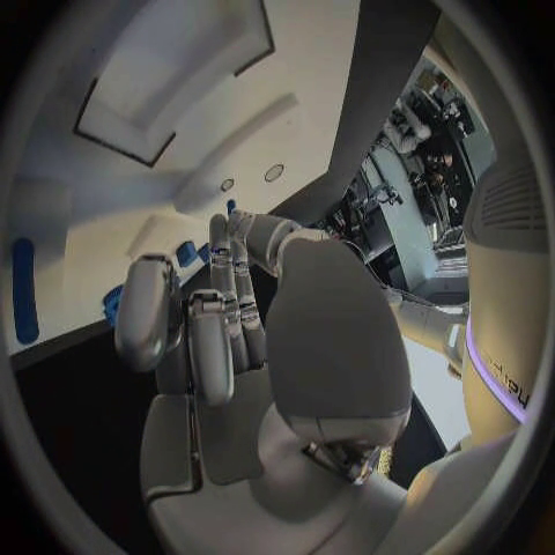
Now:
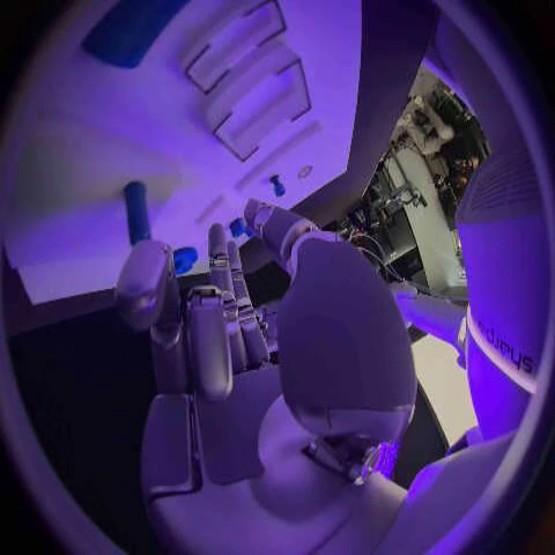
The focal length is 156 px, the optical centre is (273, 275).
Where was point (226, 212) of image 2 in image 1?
[168, 235]
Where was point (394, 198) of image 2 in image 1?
[371, 197]
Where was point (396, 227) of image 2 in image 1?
[373, 226]
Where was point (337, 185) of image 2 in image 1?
[316, 188]
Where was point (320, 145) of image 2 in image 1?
[297, 134]
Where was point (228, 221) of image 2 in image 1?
[175, 245]
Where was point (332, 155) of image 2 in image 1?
[312, 150]
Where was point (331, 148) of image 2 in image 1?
[311, 140]
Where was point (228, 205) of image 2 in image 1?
[168, 227]
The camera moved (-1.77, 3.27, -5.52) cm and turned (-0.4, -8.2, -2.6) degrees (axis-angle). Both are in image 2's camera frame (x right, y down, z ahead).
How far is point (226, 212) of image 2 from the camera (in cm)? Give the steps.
Same point in image 1: (168, 235)
Lens distortion: too large to triangulate
Depth ~ 20.0 cm
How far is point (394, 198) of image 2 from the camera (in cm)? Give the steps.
Same point in image 1: (371, 197)
Lens distortion: too large to triangulate
Depth ~ 113.7 cm
